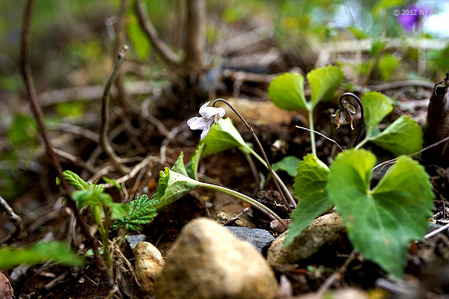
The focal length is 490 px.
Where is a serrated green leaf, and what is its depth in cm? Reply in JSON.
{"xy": [382, 206], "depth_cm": 21.9}
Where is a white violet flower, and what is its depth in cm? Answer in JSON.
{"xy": [206, 119], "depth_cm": 26.3}
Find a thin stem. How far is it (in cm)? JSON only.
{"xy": [105, 115], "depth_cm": 32.9}
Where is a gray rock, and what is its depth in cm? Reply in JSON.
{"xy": [307, 241], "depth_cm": 23.0}
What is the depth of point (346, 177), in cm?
21.7
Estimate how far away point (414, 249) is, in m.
0.220
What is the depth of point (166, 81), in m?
0.481
